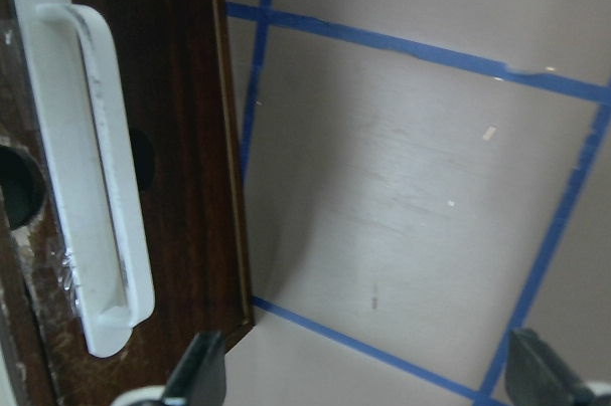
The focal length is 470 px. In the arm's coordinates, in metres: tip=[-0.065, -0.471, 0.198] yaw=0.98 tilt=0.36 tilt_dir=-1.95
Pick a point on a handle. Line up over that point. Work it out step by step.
Handle: at (90, 188)
Spot straight below the gripper: (448, 206)
Gap right in the image ≈ -0.160 m
Gap up in the image ≈ 0.035 m
Image right, in the arm's axes = (cos(yaw), sin(yaw)) = (cos(0.98), sin(0.98)) = (0.557, 0.830)
Image up, in the arm's axes = (-sin(yaw), cos(yaw)) = (-0.830, 0.557)
Move = gap right × image right + gap up × image up = -0.160 × (0.557, 0.830) + 0.035 × (-0.830, 0.557) = (-0.118, -0.113) m
Goal = tip + move = (-0.065, -0.471) + (-0.118, -0.113) = (-0.183, -0.584) m
Distance to move = √((-0.118)² + (-0.113)²) = 0.163 m
Lined up already (within 0.02 m)? 0.163 ≥ 0.02, so no
